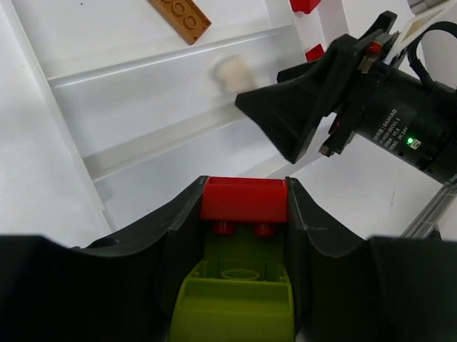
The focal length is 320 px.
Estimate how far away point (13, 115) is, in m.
0.24
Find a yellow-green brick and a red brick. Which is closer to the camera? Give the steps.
Yellow-green brick: pixel (230, 301), depth ≈ 8.6 cm
Red brick: pixel (243, 197), depth ≈ 11.8 cm
Compare the depths: 8.6 < 11.8
Closer: yellow-green brick
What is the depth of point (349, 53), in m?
0.19
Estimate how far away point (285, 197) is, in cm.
11.7
